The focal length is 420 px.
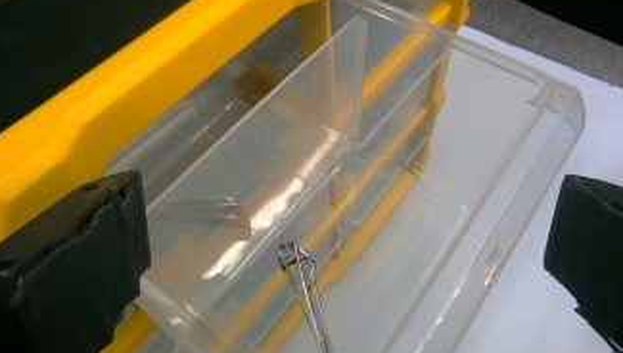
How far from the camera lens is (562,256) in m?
0.085

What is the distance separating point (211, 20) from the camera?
11.6cm

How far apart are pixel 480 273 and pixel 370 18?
101 millimetres

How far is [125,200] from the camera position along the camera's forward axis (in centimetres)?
7.9

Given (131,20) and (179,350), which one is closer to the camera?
(131,20)

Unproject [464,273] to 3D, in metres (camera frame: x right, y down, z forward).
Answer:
(0.035, 0.022, 0.096)

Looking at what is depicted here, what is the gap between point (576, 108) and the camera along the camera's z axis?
0.118m

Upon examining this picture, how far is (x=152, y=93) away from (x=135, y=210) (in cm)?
4.1

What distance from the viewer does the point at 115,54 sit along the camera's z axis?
0.355 ft

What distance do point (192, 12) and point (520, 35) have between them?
1.591 metres

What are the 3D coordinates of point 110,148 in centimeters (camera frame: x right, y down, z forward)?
(-5.2, -0.7, 10.7)

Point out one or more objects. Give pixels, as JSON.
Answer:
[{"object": "small metal pin", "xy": [313, 313]}, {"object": "clear drawer", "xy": [399, 233]}]

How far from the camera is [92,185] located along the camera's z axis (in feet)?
0.287

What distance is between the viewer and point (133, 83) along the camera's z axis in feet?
0.344

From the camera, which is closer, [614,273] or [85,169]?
[614,273]

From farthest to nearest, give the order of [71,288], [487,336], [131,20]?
1. [487,336]
2. [131,20]
3. [71,288]

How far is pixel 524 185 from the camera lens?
0.352ft
